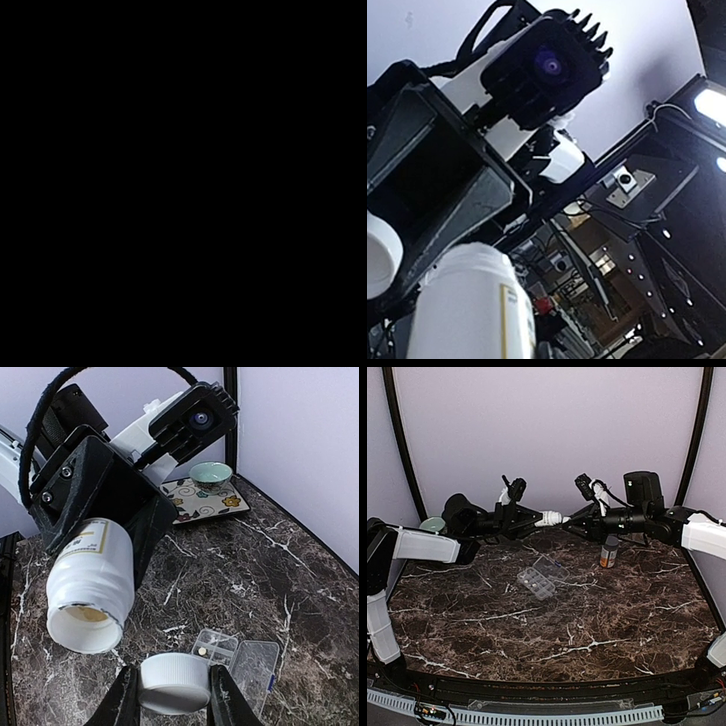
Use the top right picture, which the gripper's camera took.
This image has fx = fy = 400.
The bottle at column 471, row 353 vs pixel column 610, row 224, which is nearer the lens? Going with the bottle at column 471, row 353.
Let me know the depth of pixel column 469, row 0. It's 63.3 cm away.
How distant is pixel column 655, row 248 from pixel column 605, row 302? Close to 601.3 cm.
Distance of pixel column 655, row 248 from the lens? Roughly 656.8 cm.
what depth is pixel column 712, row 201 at 439.2 cm, roughly.
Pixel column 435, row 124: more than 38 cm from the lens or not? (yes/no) no
